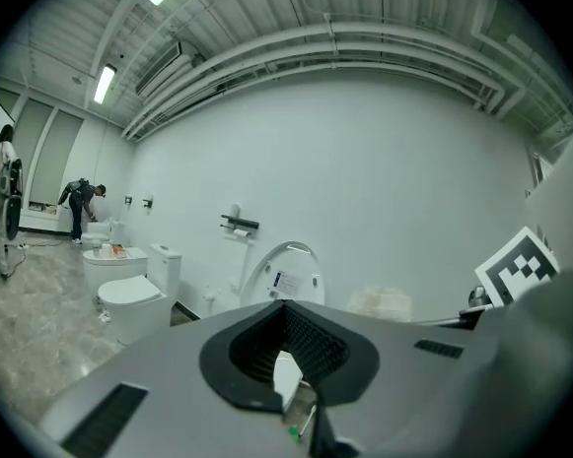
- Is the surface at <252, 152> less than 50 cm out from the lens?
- No
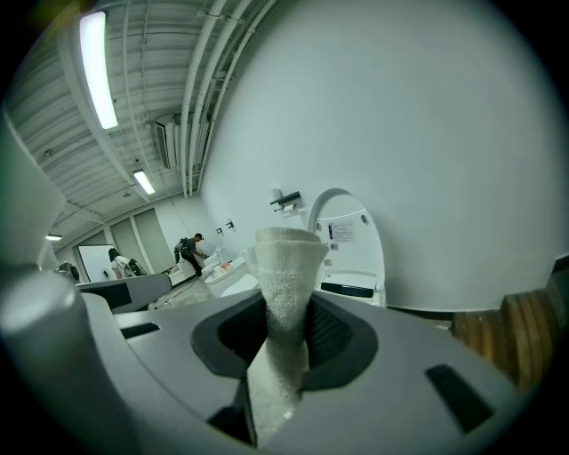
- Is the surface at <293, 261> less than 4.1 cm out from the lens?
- No
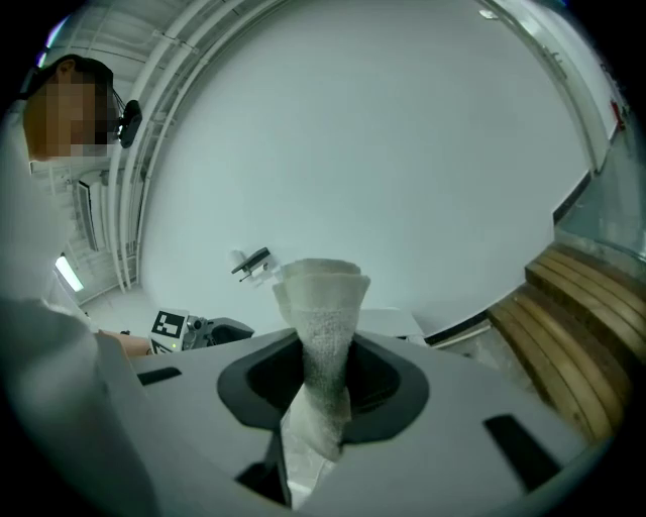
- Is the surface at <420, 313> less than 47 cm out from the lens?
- No
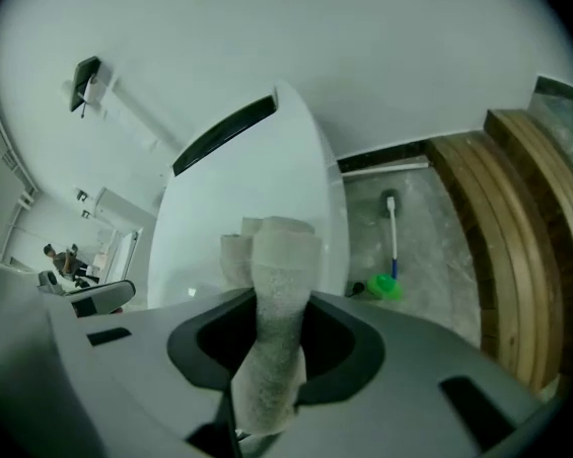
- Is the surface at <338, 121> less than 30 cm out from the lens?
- No
